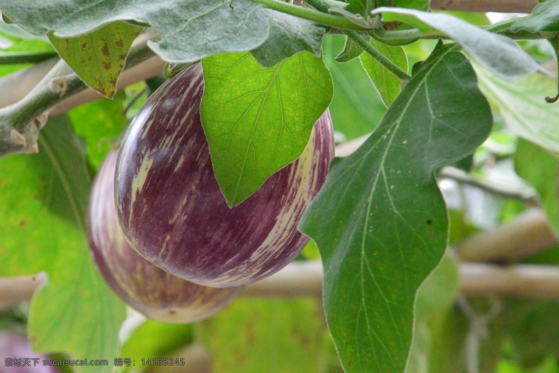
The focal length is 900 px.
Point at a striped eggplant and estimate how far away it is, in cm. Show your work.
Pixel: (196, 201)
Opposite edges: (123, 144), (301, 248)
Apparent size = sqrt((301 - 123)^2 + (248 - 144)^2) = 206 px
Real size: about 9.7 cm
Distance from the camera = focal length * real size / apparent size = 900 * 9.7 / 206 = 42.4 cm
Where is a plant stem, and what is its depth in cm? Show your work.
Pixel: (378, 56)
Opposite edges: (346, 31), (408, 79)
Apparent size = sqrt((408 - 346)^2 + (79 - 31)^2) = 78 px
Real size: about 3.4 cm
Distance from the camera = focal length * real size / apparent size = 900 * 3.4 / 78 = 39.2 cm
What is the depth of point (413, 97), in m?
0.378
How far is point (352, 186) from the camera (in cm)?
38.0
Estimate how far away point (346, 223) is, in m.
0.378
